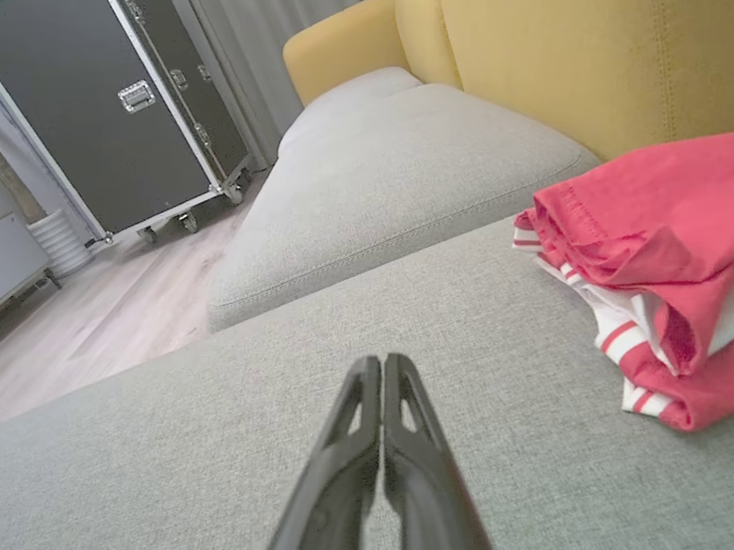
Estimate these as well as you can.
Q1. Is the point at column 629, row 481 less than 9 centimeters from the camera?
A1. No

